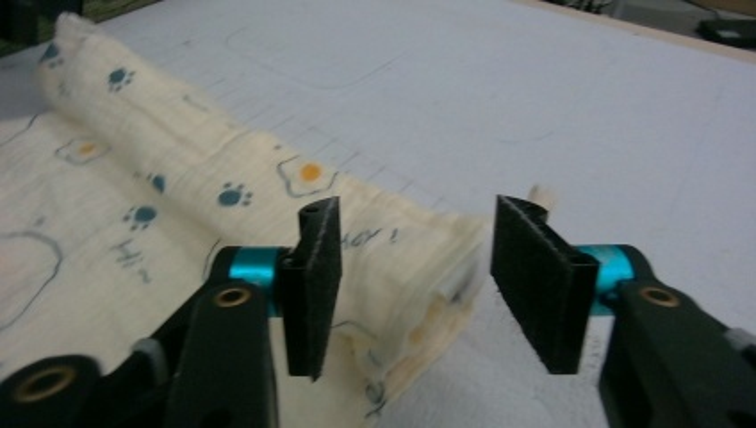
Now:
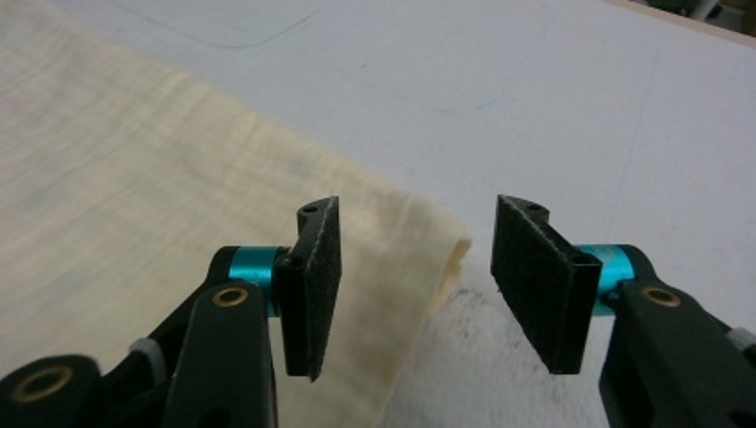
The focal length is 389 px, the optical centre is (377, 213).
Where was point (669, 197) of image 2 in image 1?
[722, 222]
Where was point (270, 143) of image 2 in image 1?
[357, 165]
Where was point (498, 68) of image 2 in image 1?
[557, 105]
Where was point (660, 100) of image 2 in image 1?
[720, 134]
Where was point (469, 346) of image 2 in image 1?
[519, 334]
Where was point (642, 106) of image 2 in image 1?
[700, 139]
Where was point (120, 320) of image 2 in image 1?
hidden
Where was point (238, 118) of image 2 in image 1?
[332, 144]
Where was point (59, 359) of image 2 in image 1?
on the gripper
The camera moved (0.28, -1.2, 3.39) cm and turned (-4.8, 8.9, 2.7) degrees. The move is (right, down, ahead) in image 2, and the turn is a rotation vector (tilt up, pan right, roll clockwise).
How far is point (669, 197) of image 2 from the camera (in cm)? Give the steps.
In image 1: (722, 222)
Lens distortion: small
Without the rotation = (722, 222) rotated by (4.8, -8.9, -2.7) degrees = (627, 177)
Disparity in x = 627 − 669 = -42 px
Pixels from centre = 627 − 377 = 250 px
Depth = (focal length × move right − pixels from centre × move ahead) / disparity = (389 × 0.28 − 250 × 3.39) / (-42) = (108.92 − 847.5) / (-42) = -738.58 / (-42) = 17.6 cm
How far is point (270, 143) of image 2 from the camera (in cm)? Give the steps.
In image 1: (357, 165)
Lens distortion: small
Without the rotation = (357, 165) rotated by (4.8, -8.9, -2.7) degrees = (292, 133)
Disparity in x = 292 − 270 = 22 px
Pixels from centre = 292 − 377 = -85 px
Depth = (focal length × move right − pixels from centre × move ahead) / disparity = (389 × 0.28 − (-85) × 3.39) / 22 = (108.92 − (-288.15)) / 22 = 397.07 / 22 = 18.0 cm
